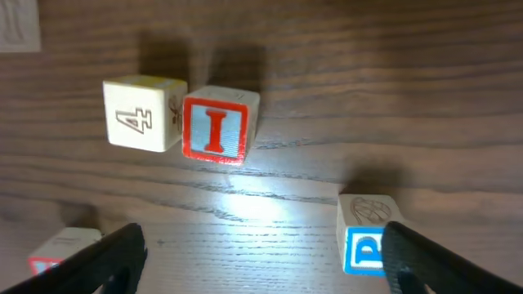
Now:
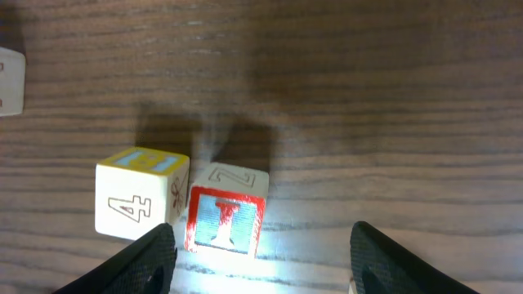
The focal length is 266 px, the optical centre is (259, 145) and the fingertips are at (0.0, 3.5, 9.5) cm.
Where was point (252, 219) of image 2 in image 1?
[239, 126]
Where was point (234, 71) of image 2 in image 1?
out of view
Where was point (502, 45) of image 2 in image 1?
out of view
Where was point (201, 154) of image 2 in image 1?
[197, 79]
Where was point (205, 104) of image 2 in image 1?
[197, 30]
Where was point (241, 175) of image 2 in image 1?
[231, 93]
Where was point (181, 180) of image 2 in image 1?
[179, 101]
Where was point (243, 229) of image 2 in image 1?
[231, 135]
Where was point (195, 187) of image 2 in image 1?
[187, 98]
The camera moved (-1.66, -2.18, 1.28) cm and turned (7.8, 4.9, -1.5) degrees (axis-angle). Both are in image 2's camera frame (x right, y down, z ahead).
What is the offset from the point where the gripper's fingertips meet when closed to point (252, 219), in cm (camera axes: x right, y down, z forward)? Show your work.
Same point in image 1: (239, 126)
Lens distortion: small
Corrected for the turn = (239, 126) rotated by (-7.8, -4.9, 1.5) degrees = (216, 161)
Parallax in y = 161 - 219 = -58 px
Pixels from centre = 161 - 145 = 16 px
Depth = (focal length * move down - pixels from centre * move ahead) / parallax = (266 * (-2.18) - 16 * 1.28) / (-58) = (-579.88 - 20.48) / (-58) = -600.36 / (-58) = 10.4 cm
Right of the camera = (x - centre x) * depth / focal length = (252 - 259) * 10.4 / 266 = -0.3 cm
Down from the camera = (y - centre y) * depth / focal length = (219 - 145) * 10.4 / 266 = 2.9 cm
Offset = (right, down, depth) - fingertips = (-0.3, 2.9, 10.4) - (0.0, 3.5, 9.5) = (-0.3, -0.6, 0.9) cm
Between the fingers? maybe
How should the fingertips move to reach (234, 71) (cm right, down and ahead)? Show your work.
Same point in image 1: out of view, so can't triangulate
Depth ~ 12.2 cm
Right of the camera = (x - centre x) * depth / focal length = (234 - 259) * 12.2 / 266 = -1.1 cm
Down from the camera = (y - centre y) * depth / focal length = (71 - 145) * 12.2 / 266 = -3.4 cm
Offset = (right, down, depth) - fingertips = (-1.1, -3.4, 12.2) - (0.0, 3.5, 9.5) = (-1.1, -6.9, 2.7) cm
Between the fingers? no
